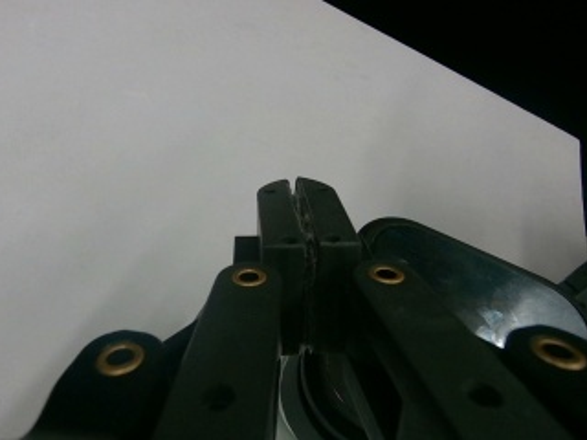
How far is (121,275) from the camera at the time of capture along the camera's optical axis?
0.599 feet

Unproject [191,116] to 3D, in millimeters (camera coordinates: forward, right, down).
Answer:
(262, -68, -69)

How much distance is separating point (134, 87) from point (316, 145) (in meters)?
0.131

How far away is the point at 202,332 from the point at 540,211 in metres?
0.355

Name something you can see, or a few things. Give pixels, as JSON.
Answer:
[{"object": "glossy lid", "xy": [472, 283]}]

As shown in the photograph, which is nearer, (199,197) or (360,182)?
(199,197)

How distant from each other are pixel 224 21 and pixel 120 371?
355mm

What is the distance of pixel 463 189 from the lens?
1.055ft

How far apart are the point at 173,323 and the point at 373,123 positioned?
9.13 inches

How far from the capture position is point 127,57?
27.4 cm

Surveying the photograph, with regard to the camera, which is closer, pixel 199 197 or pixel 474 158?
pixel 199 197

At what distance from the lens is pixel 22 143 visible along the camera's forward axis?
20.3cm

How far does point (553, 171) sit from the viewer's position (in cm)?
38.7

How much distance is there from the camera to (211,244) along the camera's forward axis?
21.0 cm

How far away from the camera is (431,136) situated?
35.1cm

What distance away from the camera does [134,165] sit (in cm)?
22.2

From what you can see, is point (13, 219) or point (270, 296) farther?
point (13, 219)

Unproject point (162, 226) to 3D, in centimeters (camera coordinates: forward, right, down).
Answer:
(20.5, -6.9, 0.3)
